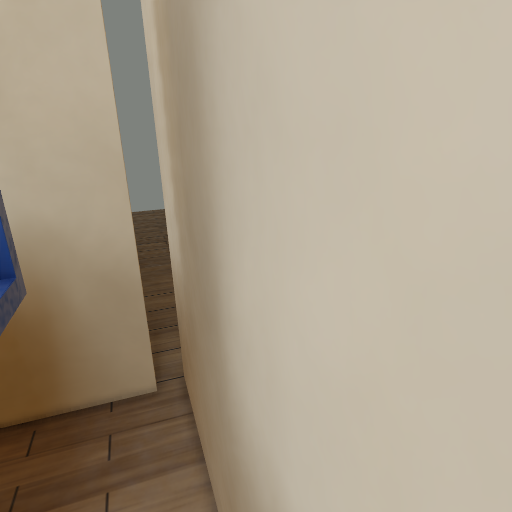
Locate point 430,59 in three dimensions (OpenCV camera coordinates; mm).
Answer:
(53, -59, 111)

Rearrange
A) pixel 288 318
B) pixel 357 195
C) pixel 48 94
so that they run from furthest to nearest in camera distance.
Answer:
pixel 48 94
pixel 288 318
pixel 357 195

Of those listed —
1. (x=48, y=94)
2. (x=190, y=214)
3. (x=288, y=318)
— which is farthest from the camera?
(x=48, y=94)

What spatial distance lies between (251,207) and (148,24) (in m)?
0.808

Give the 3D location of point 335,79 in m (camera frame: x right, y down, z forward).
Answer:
(0.035, -0.077, 0.161)

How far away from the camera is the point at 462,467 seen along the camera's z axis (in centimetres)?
12.1

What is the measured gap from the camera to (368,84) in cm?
14.0

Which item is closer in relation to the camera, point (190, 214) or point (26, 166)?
point (190, 214)

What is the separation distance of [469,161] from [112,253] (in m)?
1.111

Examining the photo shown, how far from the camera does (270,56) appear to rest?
0.735 ft

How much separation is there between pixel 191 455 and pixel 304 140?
1051 millimetres

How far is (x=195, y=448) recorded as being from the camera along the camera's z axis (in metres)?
1.046

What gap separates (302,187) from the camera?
8.13 inches

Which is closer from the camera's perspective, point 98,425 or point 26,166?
point 26,166

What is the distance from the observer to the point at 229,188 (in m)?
0.361

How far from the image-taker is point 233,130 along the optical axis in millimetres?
321

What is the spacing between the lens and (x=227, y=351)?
485 millimetres

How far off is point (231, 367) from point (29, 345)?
35.75 inches

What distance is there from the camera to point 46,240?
1033 mm

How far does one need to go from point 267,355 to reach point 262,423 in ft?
0.304

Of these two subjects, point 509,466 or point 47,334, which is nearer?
point 509,466

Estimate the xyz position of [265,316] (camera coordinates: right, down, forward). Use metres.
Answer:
(0.008, 0.050, 0.305)

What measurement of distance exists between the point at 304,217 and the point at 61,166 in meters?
0.982
